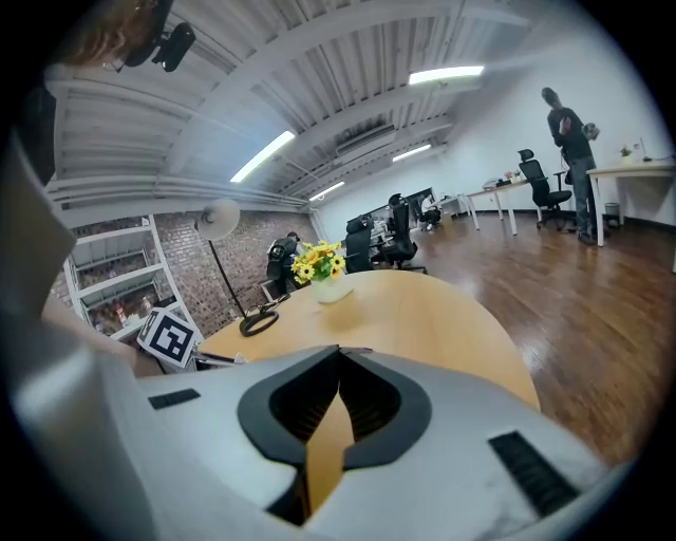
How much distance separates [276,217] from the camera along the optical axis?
14.185ft

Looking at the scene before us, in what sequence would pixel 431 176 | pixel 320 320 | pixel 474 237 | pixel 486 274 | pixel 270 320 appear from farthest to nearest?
pixel 431 176 → pixel 474 237 → pixel 486 274 → pixel 270 320 → pixel 320 320

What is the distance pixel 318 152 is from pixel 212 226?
384.1cm

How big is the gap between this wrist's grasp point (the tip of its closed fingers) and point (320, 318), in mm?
276

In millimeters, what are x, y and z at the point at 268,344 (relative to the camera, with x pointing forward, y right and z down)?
(335, -167, 179)

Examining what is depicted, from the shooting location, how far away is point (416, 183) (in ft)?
15.232

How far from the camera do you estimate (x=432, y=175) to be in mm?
4473

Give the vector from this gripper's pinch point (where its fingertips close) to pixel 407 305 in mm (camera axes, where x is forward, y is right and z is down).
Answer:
(159, 125, 13)

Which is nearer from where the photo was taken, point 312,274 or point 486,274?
point 312,274

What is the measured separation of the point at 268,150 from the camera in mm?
1718

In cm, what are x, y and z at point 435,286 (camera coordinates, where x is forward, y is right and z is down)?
(27.9, 18.4, 3.5)

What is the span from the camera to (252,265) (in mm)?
3028

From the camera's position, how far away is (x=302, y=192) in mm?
4880

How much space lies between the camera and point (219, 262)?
0.523 meters

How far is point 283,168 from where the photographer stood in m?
3.285

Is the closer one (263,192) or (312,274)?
(312,274)

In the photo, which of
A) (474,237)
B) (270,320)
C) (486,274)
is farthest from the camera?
(474,237)

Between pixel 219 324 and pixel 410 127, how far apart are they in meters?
5.977

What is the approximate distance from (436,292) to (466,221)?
5177mm

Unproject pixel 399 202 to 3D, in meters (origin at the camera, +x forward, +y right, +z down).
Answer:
(1.812, 0.732, -0.813)

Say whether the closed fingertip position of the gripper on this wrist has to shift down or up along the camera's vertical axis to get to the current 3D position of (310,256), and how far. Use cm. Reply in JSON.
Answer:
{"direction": "up", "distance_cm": 8.8}

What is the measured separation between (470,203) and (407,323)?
387.0 cm

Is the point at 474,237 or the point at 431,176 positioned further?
the point at 431,176

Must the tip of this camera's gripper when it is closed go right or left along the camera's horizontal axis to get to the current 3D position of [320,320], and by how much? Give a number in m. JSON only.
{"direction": "left", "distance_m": 0.038}

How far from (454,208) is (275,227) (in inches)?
227.88

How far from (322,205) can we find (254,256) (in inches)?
123.27

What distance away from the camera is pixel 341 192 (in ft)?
16.584
